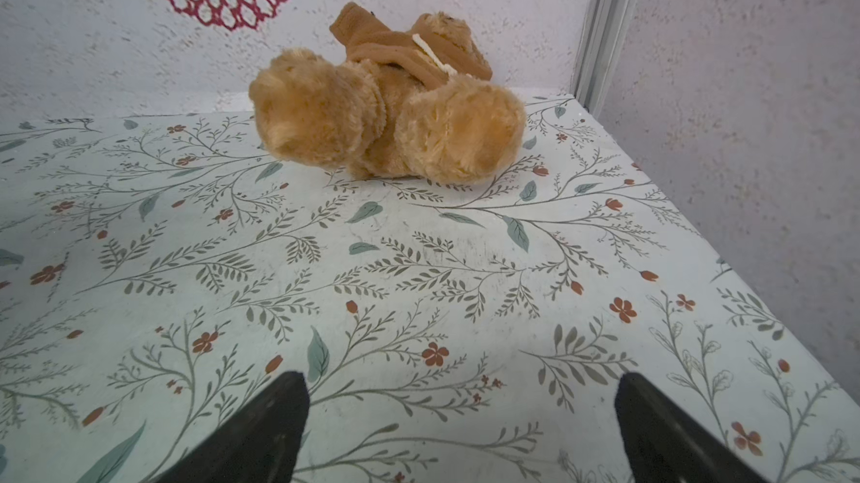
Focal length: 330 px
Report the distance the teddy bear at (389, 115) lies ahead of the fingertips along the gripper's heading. Approx. 20.9 centimeters.
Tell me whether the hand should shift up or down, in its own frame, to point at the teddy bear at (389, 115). Up.
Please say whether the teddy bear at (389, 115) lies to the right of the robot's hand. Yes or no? No.
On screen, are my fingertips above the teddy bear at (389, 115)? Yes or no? No.
